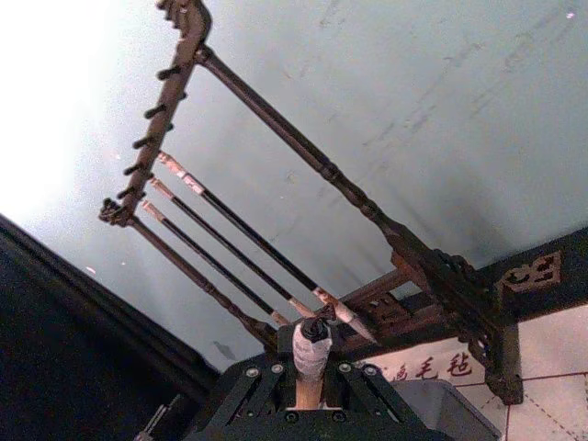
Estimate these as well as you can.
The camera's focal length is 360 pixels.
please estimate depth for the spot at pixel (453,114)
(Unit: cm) Maybe 30.9 cm.
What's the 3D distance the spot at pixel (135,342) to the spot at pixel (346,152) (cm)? Roughly 86.9 cm.
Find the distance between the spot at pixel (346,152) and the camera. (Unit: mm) Its depth is about 381 mm.
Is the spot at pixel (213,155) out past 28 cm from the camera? yes
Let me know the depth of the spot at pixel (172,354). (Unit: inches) It's about 39.4 in away.
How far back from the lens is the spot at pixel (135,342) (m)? The camera is 0.980 m from the spot at pixel (135,342).
